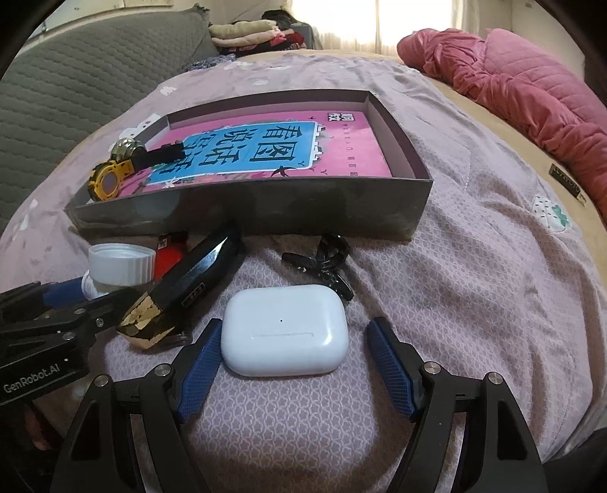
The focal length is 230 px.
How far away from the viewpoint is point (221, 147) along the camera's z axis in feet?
0.671

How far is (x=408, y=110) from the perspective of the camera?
26.5 centimetres

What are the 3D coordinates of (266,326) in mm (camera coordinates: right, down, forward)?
(-14, 27, 94)

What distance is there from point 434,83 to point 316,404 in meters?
0.854

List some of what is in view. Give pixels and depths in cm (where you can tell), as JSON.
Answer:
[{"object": "black hair clip", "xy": [323, 261], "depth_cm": 11.6}, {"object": "grey box", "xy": [266, 212], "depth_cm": 12.2}, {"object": "grey cushion", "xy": [76, 87]}, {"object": "red lighter", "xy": [171, 254], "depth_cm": 13.6}]

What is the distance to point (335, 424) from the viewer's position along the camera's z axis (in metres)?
0.075

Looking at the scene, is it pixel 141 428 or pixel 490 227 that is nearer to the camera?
pixel 141 428

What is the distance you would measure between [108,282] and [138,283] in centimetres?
2.0

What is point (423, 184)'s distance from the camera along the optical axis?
9.9cm

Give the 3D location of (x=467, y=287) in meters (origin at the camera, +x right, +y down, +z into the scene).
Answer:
(0.088, 0.014, 0.099)

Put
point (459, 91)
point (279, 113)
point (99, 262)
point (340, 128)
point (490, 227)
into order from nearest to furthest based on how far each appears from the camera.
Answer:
point (99, 262)
point (490, 227)
point (340, 128)
point (279, 113)
point (459, 91)

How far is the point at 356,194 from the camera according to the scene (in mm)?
107

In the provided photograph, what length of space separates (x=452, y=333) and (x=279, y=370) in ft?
0.268

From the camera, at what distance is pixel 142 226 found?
141 millimetres

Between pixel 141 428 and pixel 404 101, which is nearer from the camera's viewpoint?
pixel 141 428

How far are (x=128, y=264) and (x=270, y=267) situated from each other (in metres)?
0.084

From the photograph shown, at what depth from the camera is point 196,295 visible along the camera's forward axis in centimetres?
10.8

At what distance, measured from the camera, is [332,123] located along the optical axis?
22.4 cm
